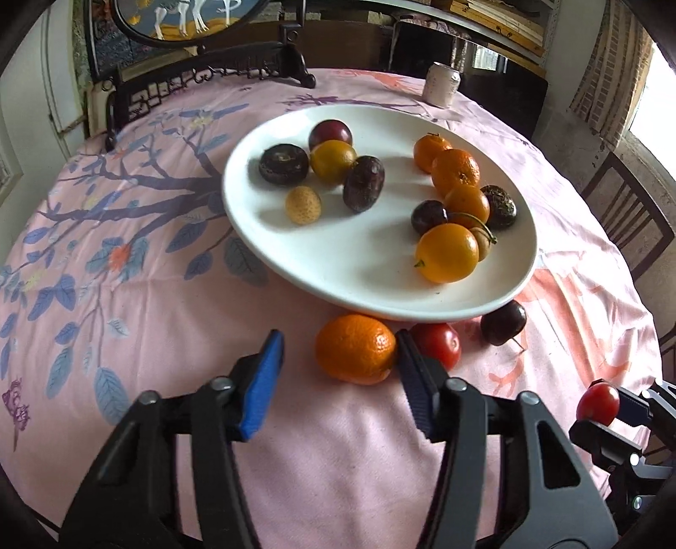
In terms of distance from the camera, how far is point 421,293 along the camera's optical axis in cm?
15.0

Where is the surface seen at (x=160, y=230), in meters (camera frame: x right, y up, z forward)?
(-0.139, 0.029, 0.167)

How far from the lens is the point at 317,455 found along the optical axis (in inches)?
3.93

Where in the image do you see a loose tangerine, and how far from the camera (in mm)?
(356, 349), 102 mm

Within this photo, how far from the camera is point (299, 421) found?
0.358ft

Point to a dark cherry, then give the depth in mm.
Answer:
(504, 322), 126 mm

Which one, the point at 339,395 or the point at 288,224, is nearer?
the point at 339,395

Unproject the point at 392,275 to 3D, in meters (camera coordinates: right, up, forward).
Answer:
(0.034, -0.005, 0.157)

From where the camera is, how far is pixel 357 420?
0.112 metres

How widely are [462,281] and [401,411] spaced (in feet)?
0.301

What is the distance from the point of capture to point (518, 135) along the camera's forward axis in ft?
1.239

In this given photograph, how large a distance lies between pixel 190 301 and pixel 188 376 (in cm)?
4.6

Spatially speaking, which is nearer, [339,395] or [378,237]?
[339,395]

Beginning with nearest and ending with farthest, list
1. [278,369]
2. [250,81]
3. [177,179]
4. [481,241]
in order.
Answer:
[278,369] < [481,241] < [177,179] < [250,81]

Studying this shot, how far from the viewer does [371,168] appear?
158 mm

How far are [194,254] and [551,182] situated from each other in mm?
469

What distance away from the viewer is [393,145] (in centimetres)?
25.4

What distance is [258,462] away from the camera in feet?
0.308

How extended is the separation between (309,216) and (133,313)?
0.439 ft
